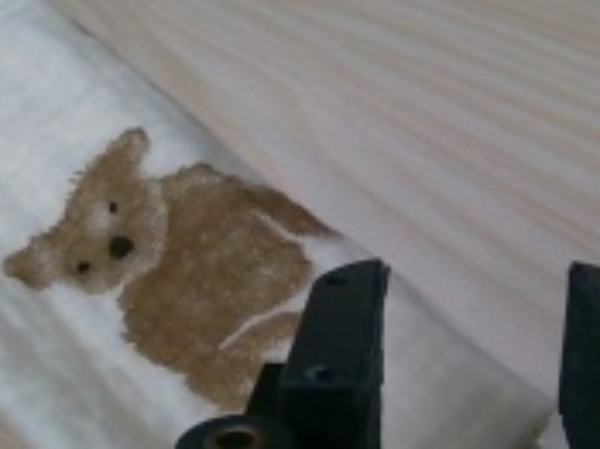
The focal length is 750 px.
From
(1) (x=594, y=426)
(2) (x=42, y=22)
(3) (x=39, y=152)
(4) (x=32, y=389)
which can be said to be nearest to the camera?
(1) (x=594, y=426)

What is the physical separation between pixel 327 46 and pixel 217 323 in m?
0.095

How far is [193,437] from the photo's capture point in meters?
0.068

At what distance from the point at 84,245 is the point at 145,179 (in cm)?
1.8

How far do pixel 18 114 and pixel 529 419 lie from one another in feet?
0.441

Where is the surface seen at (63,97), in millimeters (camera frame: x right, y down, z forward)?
(-54, -29, 183)

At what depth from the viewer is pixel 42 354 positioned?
6.09 inches

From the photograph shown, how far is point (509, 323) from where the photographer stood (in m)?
0.150

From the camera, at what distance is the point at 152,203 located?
15.8cm

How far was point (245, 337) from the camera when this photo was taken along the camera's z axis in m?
0.139

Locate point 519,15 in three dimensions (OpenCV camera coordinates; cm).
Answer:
(6.0, -5.7, 20.2)

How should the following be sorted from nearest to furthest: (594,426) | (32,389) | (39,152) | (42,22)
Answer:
(594,426)
(32,389)
(39,152)
(42,22)

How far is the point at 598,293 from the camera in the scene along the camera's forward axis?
0.280 ft

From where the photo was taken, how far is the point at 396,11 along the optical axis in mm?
209

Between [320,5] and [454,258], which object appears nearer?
[454,258]

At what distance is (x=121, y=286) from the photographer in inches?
6.03

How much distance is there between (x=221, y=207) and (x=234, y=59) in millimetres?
70

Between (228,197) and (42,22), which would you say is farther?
(42,22)

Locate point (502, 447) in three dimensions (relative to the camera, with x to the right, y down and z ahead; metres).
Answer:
(0.036, 0.040, 0.128)

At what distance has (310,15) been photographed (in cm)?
21.4

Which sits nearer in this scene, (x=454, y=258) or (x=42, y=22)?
(x=454, y=258)

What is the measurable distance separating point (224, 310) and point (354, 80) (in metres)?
0.082

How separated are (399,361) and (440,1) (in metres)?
0.117
